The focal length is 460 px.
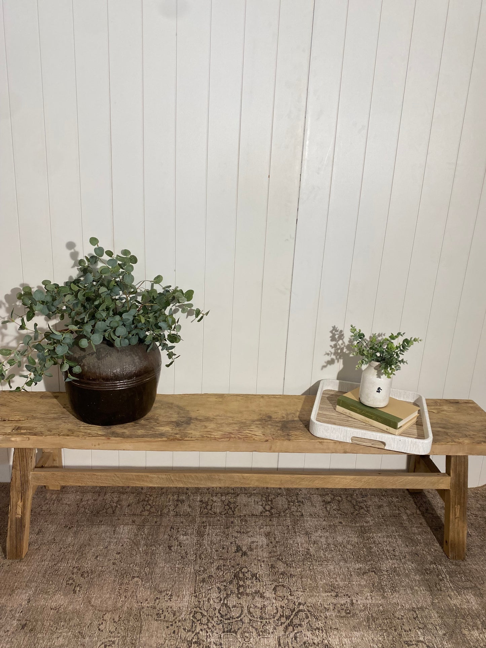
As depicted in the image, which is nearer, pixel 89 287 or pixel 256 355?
pixel 89 287

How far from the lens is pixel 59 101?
1.74 meters

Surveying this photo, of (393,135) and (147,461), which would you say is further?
(147,461)

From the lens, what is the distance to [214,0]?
1.67 metres

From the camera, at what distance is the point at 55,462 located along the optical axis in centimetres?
209

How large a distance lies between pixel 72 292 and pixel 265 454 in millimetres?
1145

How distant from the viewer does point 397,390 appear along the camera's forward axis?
79.0 inches

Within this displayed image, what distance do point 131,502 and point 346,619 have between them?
3.34ft

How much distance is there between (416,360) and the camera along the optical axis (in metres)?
2.08

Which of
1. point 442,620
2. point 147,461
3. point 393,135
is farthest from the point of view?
point 147,461

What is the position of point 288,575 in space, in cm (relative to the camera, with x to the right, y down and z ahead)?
(17, 92, 169)

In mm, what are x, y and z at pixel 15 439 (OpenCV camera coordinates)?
(-808, 410, 1631)

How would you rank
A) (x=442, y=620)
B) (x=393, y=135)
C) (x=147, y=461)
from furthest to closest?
(x=147, y=461) → (x=393, y=135) → (x=442, y=620)

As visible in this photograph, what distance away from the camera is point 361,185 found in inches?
73.1

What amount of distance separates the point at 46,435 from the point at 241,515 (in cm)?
90

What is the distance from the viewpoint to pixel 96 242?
1.68m

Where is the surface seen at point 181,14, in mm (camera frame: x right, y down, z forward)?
(-224, -1129, 1676)

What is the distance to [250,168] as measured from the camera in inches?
71.8

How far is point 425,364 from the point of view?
208cm

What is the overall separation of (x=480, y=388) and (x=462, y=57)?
1.39 meters

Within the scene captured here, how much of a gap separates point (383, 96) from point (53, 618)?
2191 millimetres

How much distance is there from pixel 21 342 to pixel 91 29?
125 centimetres

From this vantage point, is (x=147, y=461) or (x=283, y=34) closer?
(x=283, y=34)
